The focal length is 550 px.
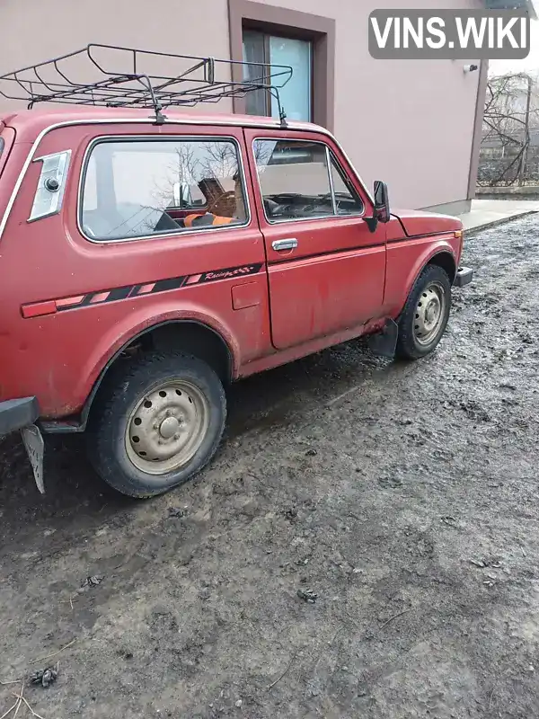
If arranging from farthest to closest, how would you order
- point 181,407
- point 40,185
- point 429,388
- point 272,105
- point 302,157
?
point 272,105 > point 429,388 > point 302,157 > point 181,407 > point 40,185

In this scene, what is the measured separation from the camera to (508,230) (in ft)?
36.4

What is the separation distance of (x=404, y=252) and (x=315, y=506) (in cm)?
225

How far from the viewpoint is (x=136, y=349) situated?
3.05 metres

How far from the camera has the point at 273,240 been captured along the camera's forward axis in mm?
3275

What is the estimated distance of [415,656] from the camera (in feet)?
6.73

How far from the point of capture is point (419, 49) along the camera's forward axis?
396 inches

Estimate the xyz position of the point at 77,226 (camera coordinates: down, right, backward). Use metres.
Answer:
(-0.61, -0.88, -2.51)

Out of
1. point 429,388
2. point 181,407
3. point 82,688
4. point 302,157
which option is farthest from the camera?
point 429,388

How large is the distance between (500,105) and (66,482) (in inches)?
768

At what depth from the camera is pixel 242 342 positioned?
325 centimetres

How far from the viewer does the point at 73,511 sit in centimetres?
296

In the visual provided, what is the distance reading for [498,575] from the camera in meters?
2.42

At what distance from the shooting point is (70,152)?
8.18 feet

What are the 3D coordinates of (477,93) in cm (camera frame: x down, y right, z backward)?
(-576, 451, -1186)

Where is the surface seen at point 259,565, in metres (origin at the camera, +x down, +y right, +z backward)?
(0.95, -0.05, -2.53)

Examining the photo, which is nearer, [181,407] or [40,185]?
[40,185]

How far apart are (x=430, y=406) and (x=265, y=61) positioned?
5.99m

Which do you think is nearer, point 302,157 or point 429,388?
point 302,157

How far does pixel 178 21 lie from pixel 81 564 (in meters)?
6.07

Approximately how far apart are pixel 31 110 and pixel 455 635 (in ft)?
9.64

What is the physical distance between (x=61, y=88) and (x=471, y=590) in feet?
18.8

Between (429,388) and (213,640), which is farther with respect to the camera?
(429,388)
